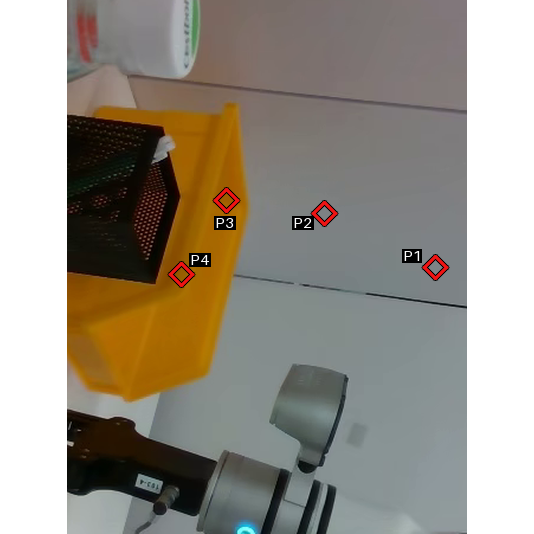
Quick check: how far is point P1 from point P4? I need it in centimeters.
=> 47.3 cm.
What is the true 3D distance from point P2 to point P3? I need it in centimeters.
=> 17.5 cm.
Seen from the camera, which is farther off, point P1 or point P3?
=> Point P1.
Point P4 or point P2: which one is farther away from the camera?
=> Point P2.
